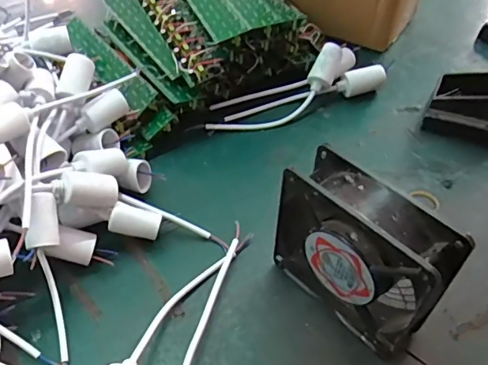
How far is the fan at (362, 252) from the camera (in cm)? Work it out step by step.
Edge pixels: (283, 174), (449, 286)
Physical size ≈ 14.5 cm
Size in pixels = sqrt((449 - 283)^2 + (286 - 174)^2) = 200 px
Focal length ≈ 480 px
Depth = focal length * physical size / size in pixels = 480 * 14.5 / 200 = 34.8 cm
